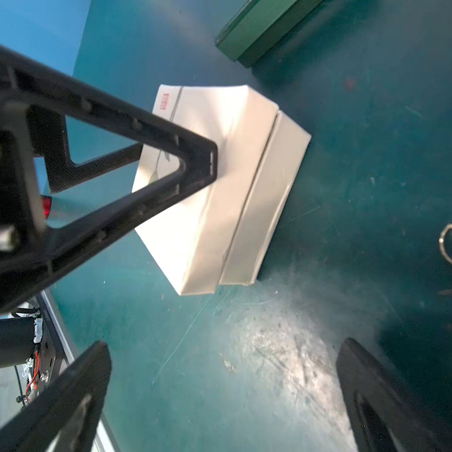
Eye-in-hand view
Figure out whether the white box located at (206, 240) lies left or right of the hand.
left
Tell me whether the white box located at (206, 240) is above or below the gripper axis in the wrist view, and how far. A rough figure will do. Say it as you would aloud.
up one inch
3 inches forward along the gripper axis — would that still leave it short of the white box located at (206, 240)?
no
